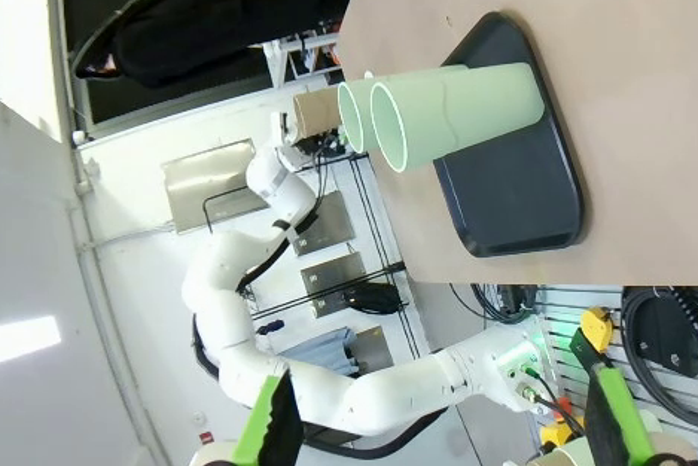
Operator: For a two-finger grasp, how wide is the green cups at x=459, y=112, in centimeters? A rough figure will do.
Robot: 7
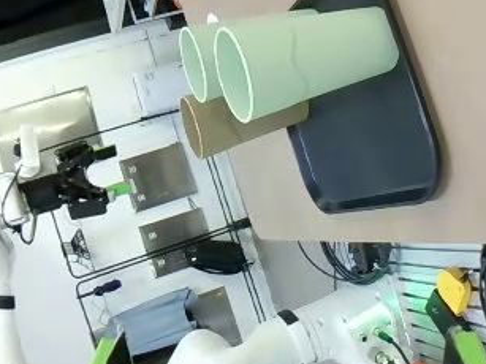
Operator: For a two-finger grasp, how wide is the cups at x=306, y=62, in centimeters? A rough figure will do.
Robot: 7
